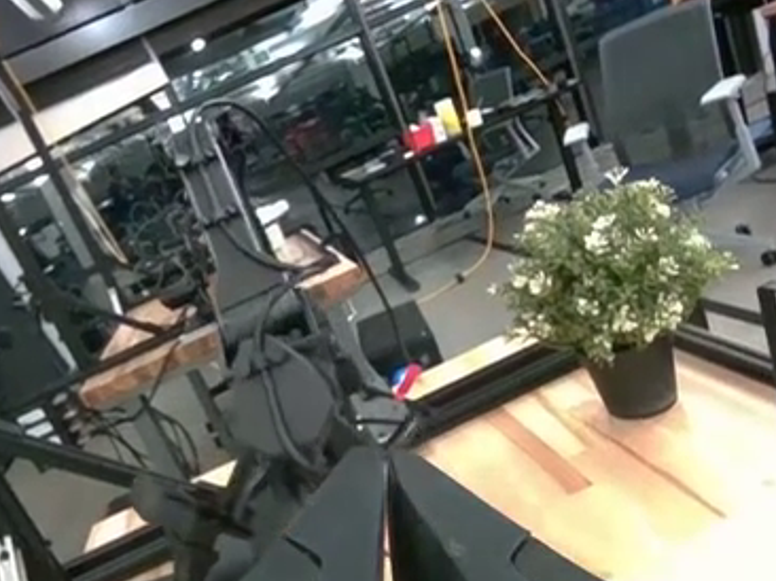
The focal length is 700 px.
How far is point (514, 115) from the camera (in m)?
4.528
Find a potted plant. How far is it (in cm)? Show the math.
Pixel: (618, 266)
Endpoints: (530, 209), (673, 329)
Apparent span = sqrt((673 - 530)**2 + (329 - 209)**2) = 187 px
Physical span ~ 16.5 cm
Depth = focal length * physical span / apparent span = 700 * 16.5 / 187 = 61.8 cm
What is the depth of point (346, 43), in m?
4.477
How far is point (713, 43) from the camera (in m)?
2.925
